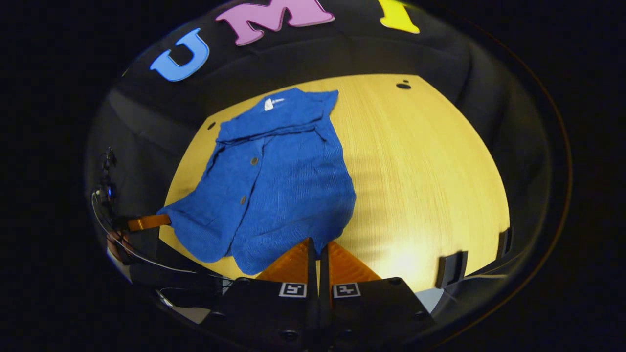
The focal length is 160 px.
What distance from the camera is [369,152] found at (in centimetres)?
29.6

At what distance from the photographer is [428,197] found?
21.6 centimetres

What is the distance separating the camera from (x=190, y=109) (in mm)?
593

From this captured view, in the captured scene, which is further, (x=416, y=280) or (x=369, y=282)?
(x=416, y=280)

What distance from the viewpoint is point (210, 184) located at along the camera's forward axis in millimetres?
385

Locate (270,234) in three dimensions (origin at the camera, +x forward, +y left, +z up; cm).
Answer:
(24.4, 7.3, -10.6)

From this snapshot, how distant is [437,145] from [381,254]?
0.912 ft

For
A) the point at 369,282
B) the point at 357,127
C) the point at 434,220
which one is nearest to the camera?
the point at 369,282

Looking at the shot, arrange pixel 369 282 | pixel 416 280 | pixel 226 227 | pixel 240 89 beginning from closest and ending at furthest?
pixel 369 282, pixel 416 280, pixel 226 227, pixel 240 89

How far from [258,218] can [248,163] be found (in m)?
0.171

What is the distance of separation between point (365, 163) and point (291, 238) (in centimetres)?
20.2

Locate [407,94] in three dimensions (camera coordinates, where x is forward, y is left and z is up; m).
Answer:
(0.371, -0.309, 0.320)

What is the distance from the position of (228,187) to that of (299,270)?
1.107 feet

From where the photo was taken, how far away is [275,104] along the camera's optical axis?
505 millimetres

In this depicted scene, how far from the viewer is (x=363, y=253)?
20.7 centimetres

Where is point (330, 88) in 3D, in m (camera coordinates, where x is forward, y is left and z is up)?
(0.479, -0.061, 0.377)

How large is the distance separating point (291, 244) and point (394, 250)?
0.162 meters

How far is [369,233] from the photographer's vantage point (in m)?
0.220

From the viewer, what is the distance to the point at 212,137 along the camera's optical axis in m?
0.564

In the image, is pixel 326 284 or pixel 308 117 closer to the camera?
pixel 326 284

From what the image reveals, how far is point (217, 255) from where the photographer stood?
0.801ft

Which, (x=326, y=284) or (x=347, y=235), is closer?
(x=326, y=284)

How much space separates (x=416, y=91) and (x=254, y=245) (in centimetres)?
67.9
